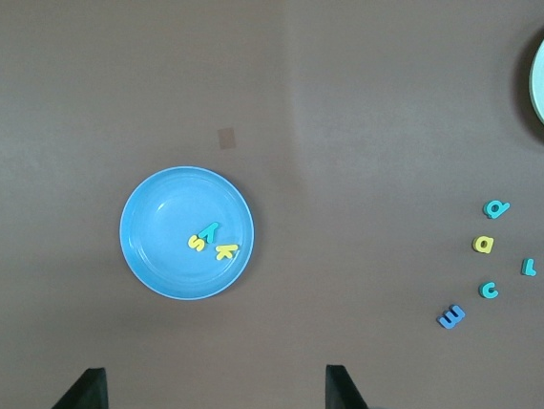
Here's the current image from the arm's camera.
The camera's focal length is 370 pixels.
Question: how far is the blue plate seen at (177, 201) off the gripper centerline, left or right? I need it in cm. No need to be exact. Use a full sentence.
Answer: Lining my fingers up with the blue plate seen at (177, 201) takes a sideways move of 9 cm to the left.

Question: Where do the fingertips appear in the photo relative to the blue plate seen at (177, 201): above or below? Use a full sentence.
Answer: The fingertips appear below the blue plate seen at (177, 201) in the photo.

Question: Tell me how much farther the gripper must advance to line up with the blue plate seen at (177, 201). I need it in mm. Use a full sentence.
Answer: Ignoring sideways offset, the blue plate seen at (177, 201) is ahead of the fingertips along the tool axis by 399 mm.

